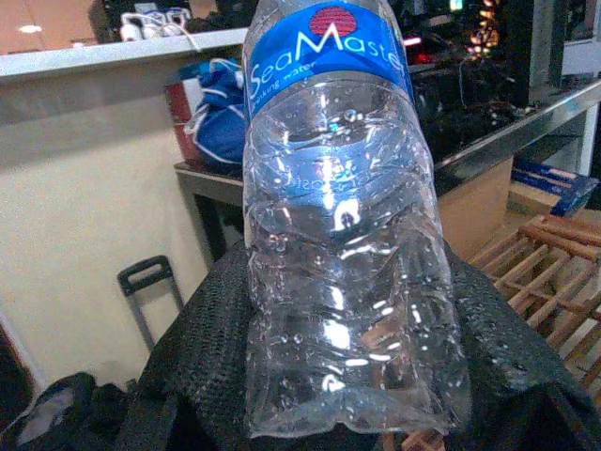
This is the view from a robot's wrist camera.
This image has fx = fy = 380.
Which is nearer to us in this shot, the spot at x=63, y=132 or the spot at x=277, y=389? spot at x=277, y=389
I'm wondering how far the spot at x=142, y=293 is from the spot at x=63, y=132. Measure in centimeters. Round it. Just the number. 45
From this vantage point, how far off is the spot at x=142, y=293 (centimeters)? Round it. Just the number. 106
